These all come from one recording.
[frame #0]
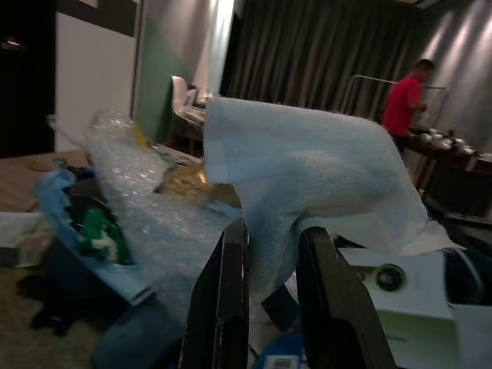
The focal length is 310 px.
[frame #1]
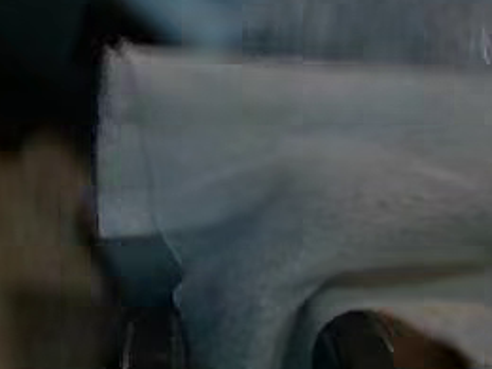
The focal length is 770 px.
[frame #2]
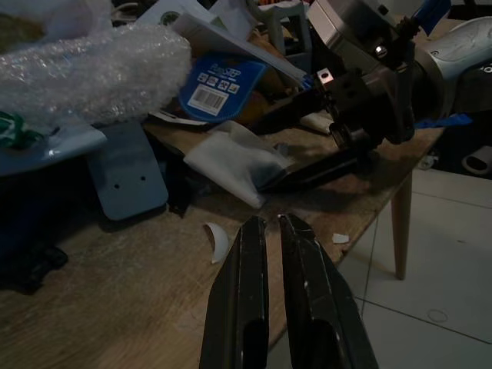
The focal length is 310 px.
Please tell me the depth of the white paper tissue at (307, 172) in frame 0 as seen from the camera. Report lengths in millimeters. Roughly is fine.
Roughly 94 mm from the viewpoint.
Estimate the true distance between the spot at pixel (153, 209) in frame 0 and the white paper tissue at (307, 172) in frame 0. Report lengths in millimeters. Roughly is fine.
They're about 163 mm apart.
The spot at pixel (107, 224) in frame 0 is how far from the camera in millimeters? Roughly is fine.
Depth: 238 mm.
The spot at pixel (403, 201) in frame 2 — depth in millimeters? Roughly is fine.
That's 759 mm.
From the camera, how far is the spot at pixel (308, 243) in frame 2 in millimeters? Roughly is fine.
Roughly 83 mm.
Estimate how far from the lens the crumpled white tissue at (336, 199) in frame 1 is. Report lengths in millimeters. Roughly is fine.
Roughly 98 mm.
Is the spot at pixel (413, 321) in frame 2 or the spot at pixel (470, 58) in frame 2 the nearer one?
The spot at pixel (470, 58) in frame 2 is nearer.
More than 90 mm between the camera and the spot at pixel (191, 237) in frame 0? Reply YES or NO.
YES
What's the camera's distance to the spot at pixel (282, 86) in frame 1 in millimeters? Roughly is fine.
It's 109 mm away.
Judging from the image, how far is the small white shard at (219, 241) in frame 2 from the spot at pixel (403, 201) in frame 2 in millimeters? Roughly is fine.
Approximately 659 mm.
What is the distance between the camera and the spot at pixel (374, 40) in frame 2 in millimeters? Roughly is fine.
Roughly 215 mm.
